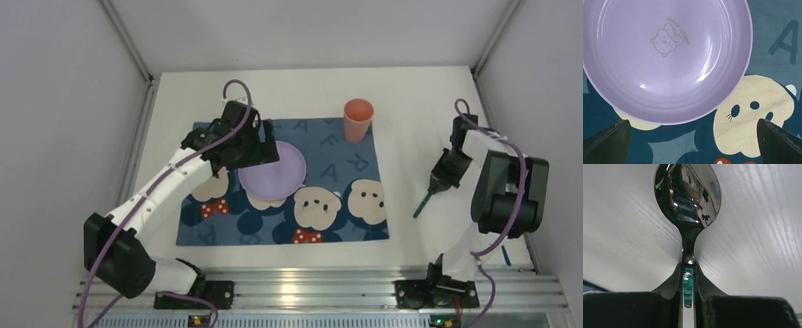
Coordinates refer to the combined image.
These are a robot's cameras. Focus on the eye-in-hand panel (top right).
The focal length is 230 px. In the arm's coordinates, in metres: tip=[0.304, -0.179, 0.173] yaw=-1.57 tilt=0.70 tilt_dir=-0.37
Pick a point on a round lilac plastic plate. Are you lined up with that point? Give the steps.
Round lilac plastic plate: at (664, 36)
Spot straight below the gripper: (659, 85)
Gap right in the image ≈ 0.009 m
Gap up in the image ≈ 0.060 m
Image right, in the arm's axes = (cos(yaw), sin(yaw)) = (cos(-1.57), sin(-1.57)) = (0.001, -1.000)
Image up, in the arm's axes = (-sin(yaw), cos(yaw)) = (1.000, 0.001)
Move = gap right × image right + gap up × image up = 0.009 × (0.001, -1.000) + 0.060 × (1.000, 0.001) = (0.060, -0.009) m
Target = tip + move = (0.304, -0.179) + (0.060, -0.009) = (0.364, -0.188) m
Distance to move = √(0.060² + (-0.009)²) = 0.061 m
Lined up (within 0.02 m)? 0.061 ≥ 0.02, so no
